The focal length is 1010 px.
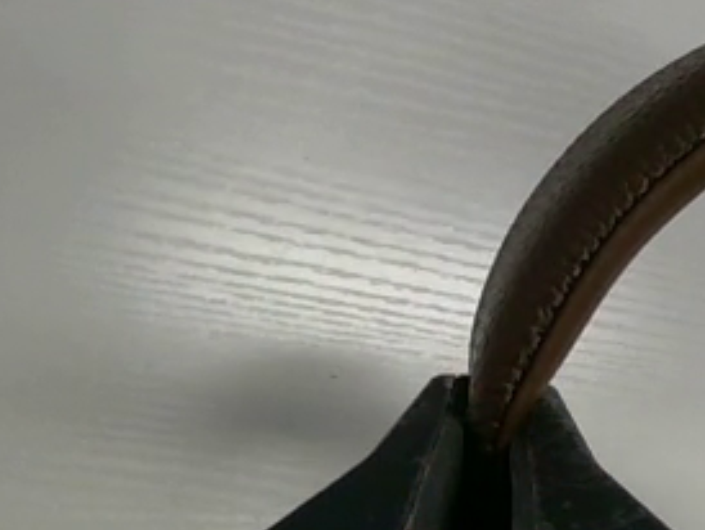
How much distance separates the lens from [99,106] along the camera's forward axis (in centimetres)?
26.1

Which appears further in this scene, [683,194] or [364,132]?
[364,132]

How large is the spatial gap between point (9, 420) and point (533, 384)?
15.9 cm

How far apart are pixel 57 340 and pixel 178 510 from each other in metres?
0.049

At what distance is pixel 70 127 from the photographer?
25.8cm

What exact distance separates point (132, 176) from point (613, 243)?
0.169 meters

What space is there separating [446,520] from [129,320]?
168 millimetres

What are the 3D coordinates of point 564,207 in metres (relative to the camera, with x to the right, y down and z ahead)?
(0.025, -0.007, 0.116)

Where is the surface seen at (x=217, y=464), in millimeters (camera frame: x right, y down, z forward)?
(-32, 48, 252)

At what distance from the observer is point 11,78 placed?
256 mm

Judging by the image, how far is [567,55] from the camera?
12.10 inches

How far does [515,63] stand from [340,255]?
0.273 ft

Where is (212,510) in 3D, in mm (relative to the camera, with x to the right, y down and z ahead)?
(-33, 59, 250)

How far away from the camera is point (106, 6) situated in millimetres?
267

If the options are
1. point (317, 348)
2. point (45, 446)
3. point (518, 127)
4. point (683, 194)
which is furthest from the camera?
point (518, 127)

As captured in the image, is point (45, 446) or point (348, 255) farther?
point (348, 255)

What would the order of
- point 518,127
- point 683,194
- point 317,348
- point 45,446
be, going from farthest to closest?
point 518,127
point 317,348
point 45,446
point 683,194

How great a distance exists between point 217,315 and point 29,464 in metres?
0.054

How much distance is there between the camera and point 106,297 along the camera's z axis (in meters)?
0.253

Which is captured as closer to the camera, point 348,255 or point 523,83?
point 348,255

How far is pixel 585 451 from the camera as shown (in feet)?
0.359

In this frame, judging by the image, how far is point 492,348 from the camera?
0.119 m

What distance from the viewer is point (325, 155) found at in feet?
0.908
